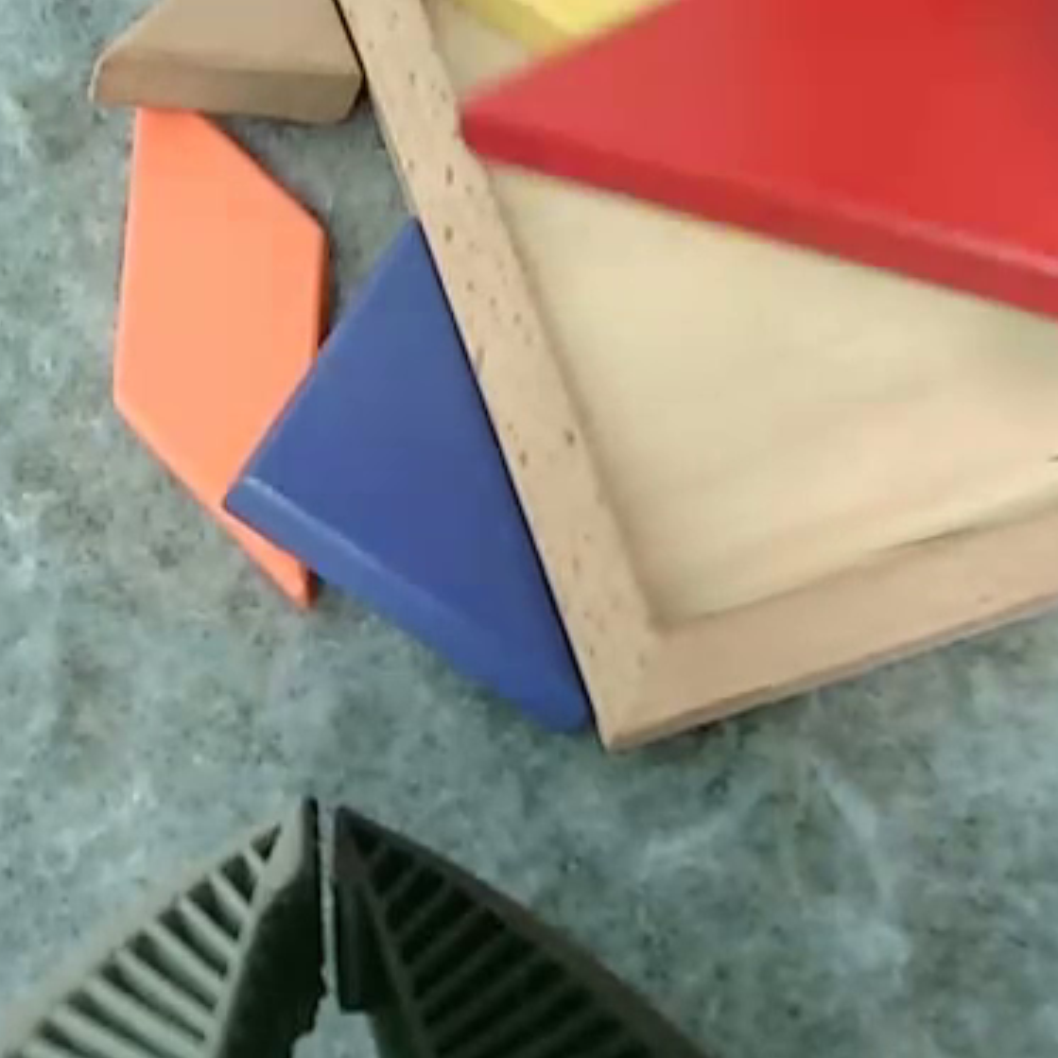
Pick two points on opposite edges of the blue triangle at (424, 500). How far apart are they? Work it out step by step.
Real size ~ 2.4 cm
Edge pixels: (288, 549), (507, 471)
Size in pixels = sqrt((507 - 288)**2 + (549 - 471)**2) = 232 px
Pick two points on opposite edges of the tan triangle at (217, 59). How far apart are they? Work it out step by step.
Real size ~ 3.0 cm
Edge pixels: (100, 59), (355, 59)
Size in pixels = 355 - 100 = 255 px
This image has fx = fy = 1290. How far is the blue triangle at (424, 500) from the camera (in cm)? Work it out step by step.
Depth = focal length * real size / size in pixels = 1290 * 2.4 / 232 = 13.3 cm
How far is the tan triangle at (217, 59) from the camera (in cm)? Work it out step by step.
Depth = focal length * real size / size in pixels = 1290 * 3.0 / 255 = 15.2 cm
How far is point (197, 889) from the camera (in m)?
0.11
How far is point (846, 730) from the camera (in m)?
0.14
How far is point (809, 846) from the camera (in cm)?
13.4
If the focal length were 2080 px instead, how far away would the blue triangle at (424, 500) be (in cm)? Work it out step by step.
Depth = focal length * real size / size in pixels = 2080 * 2.4 / 232 = 21.5 cm
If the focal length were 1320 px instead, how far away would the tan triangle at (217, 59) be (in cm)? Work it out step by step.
Depth = focal length * real size / size in pixels = 1320 * 3.0 / 255 = 15.5 cm
